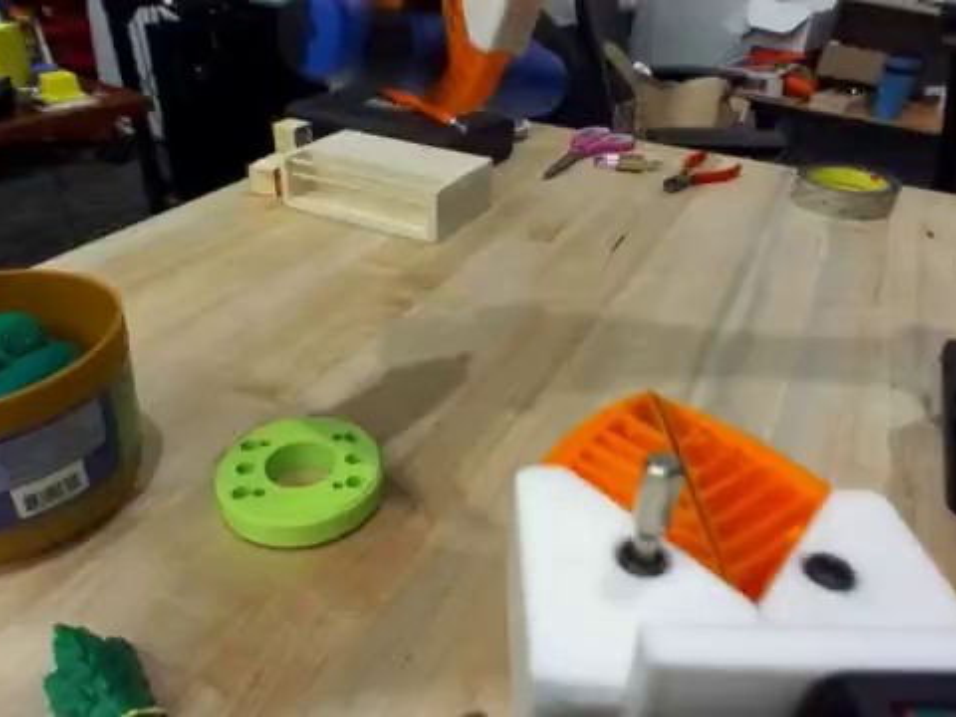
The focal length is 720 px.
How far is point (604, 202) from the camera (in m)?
0.784
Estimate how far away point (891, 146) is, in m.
2.035
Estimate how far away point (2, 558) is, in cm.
34.6
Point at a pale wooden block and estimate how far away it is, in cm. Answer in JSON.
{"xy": [381, 184], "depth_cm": 69.0}
